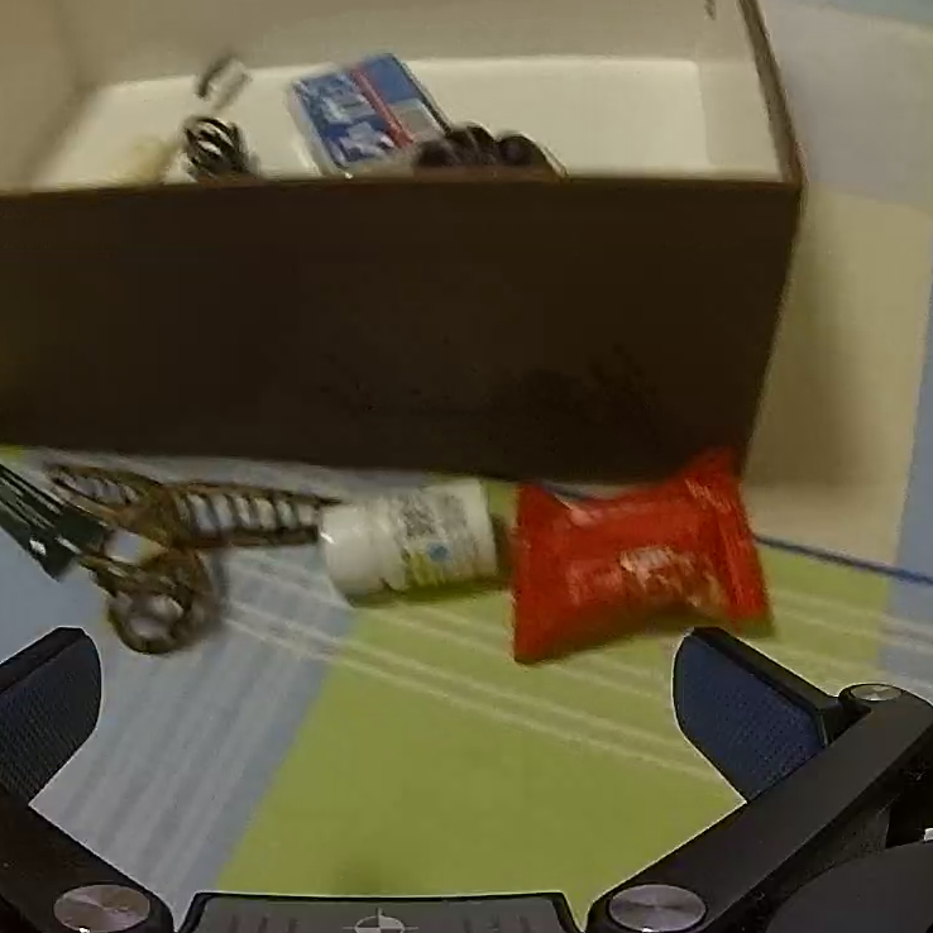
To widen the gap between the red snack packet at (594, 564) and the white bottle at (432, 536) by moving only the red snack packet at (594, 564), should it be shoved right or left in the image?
right
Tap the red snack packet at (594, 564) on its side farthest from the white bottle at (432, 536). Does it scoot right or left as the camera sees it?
left
